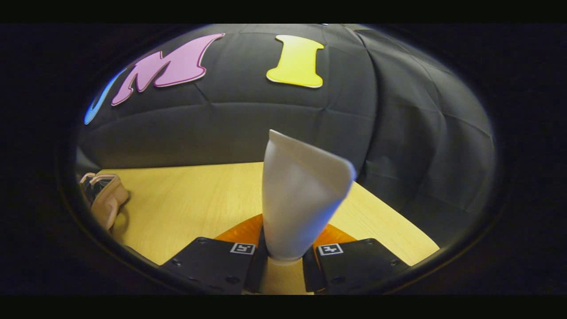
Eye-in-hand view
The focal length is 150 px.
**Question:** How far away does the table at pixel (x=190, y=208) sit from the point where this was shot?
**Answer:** 22.4 cm

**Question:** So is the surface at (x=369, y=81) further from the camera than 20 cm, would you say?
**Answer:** yep

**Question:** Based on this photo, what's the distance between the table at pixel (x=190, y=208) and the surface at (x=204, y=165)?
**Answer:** 22.1 cm

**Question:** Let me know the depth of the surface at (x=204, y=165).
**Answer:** 41.0 cm

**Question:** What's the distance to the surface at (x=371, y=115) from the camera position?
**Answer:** 49.3 cm

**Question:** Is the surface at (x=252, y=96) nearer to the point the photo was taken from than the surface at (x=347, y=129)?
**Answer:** yep

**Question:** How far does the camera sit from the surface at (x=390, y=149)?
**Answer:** 47.2 cm

